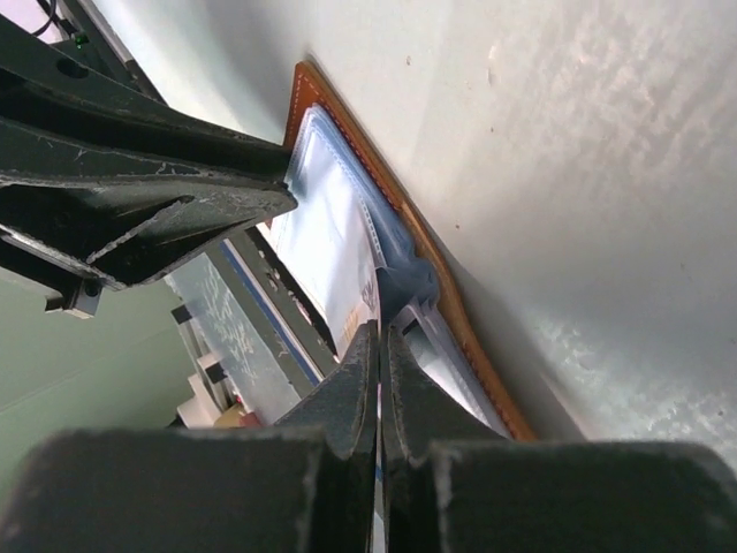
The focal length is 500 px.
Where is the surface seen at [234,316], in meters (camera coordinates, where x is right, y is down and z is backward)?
(-0.123, 0.037, -0.461)

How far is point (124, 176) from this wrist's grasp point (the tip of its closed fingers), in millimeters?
93

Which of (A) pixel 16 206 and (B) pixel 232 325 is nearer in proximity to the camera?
(A) pixel 16 206

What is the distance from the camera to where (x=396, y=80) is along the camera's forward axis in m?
0.123

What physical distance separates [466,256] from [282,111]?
0.325ft

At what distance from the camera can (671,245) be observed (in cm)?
8.2

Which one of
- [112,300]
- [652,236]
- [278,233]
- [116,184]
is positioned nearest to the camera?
[652,236]

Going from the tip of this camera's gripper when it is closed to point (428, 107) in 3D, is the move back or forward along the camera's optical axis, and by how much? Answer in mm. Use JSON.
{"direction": "back", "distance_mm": 32}

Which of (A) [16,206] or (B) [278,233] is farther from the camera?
(B) [278,233]

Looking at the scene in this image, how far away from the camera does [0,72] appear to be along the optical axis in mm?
155

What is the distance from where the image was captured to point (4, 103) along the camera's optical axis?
162mm

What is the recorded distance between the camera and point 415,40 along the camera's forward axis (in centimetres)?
11.2

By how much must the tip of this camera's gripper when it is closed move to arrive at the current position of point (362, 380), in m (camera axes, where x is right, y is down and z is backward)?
(-0.005, 0.004, 0.052)

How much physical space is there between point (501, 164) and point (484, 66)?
20 millimetres

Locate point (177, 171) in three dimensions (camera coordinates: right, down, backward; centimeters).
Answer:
(-6.2, -3.4, -16.2)

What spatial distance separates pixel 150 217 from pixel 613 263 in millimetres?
148

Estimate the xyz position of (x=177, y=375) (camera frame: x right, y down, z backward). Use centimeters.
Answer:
(-73.8, 38.2, -194.5)

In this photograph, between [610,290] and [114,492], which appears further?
[610,290]

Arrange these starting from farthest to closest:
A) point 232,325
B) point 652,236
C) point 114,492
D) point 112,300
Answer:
point 112,300 > point 232,325 > point 652,236 > point 114,492

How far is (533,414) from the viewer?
0.138 meters

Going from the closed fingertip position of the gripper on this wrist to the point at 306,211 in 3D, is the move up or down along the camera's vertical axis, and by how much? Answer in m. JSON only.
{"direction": "up", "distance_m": 0.042}

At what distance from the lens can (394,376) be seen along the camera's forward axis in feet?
0.330

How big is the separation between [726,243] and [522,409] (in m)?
0.081

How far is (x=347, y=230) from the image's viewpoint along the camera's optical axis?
16.5cm

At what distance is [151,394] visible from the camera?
1.918 metres

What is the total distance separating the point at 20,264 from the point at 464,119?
0.543 ft

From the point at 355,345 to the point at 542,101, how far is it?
68 mm
